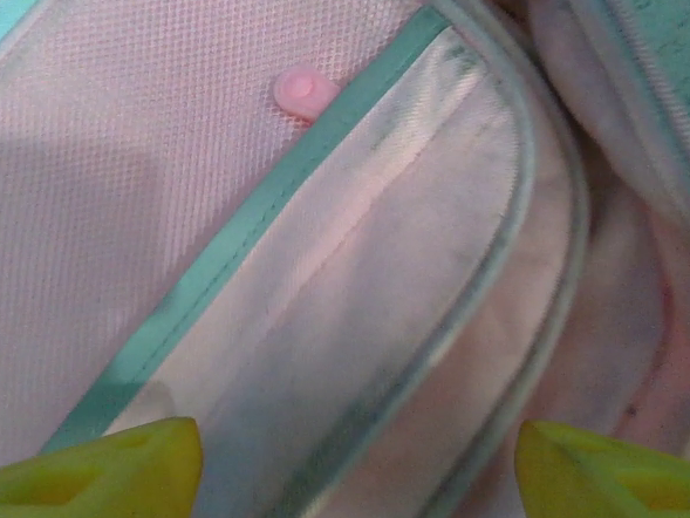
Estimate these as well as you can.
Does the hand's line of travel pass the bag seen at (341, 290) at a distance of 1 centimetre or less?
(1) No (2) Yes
(1) No

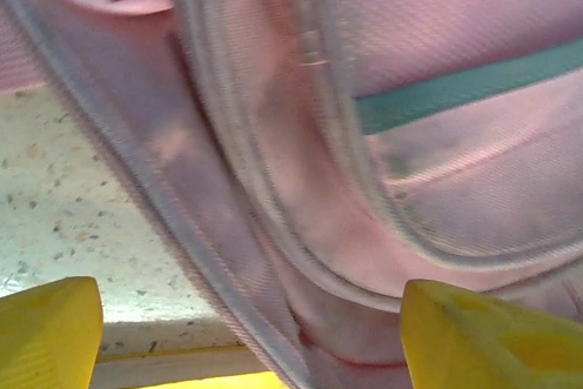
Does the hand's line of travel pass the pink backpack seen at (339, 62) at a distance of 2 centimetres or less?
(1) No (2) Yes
(1) No

